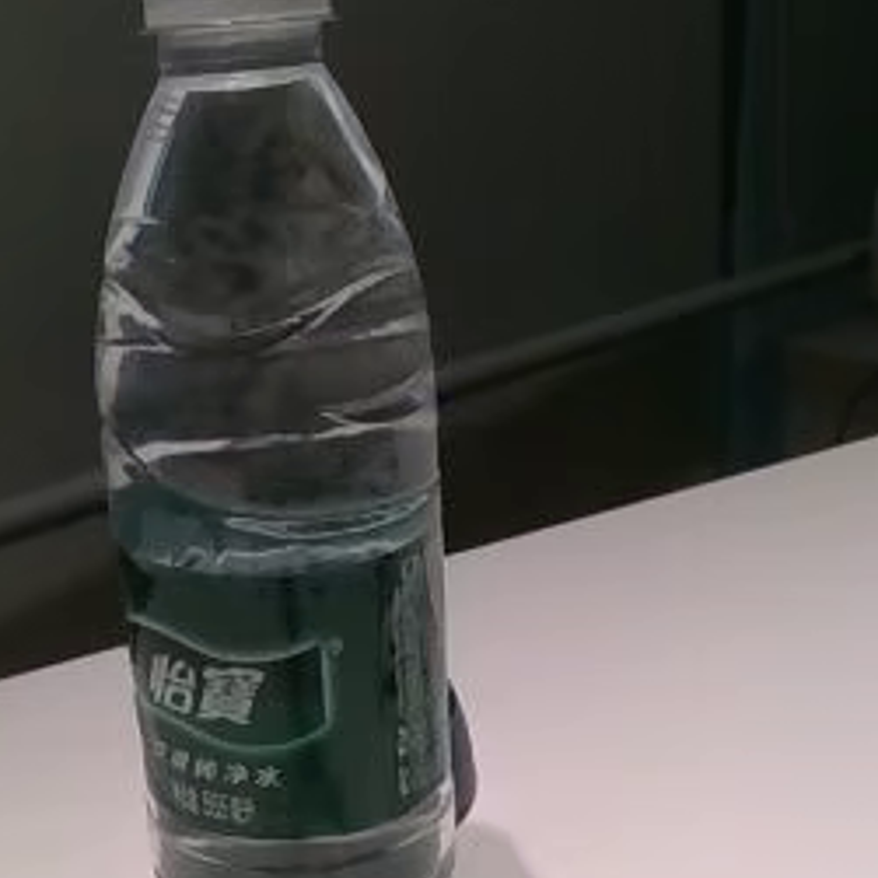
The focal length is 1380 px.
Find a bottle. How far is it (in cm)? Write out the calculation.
Pixel: (285, 564)
Endpoints: (108, 522), (439, 492)
Size in the image = sqrt((439 - 108)^2 + (522 - 492)^2) = 332 px
Real size: about 6.0 cm
Depth = focal length * real size / size in the image = 1380 * 6.0 / 332 = 24.9 cm
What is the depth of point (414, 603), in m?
0.250
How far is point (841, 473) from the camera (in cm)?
60.7
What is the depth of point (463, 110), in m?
1.075
